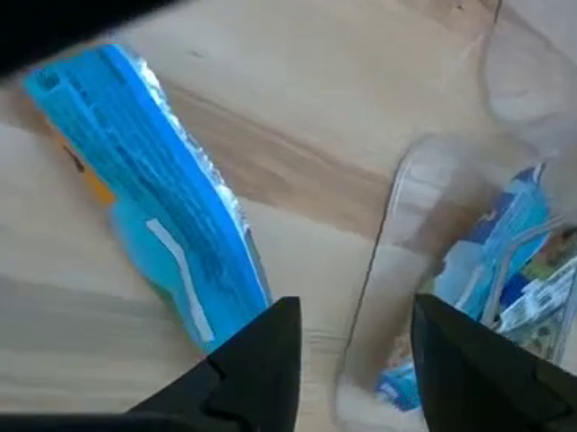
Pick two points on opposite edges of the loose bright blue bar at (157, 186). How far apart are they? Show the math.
Real span ≈ 3.3 cm
Edge pixels: (110, 218), (206, 154)
Span in the image = √((206 − 110)² + (218 − 154)²) = 115 px
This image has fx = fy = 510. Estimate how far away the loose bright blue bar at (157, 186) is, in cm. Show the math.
Distance = focal length × real span / span in the image = 510 × 3.3 / 115 = 14.6 cm
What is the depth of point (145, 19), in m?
0.158
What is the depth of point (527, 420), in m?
0.060
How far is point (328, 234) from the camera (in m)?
0.210
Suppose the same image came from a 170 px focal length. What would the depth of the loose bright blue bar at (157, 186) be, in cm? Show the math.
Distance = focal length × real span / span in the image = 170 × 3.3 / 115 = 4.9 cm
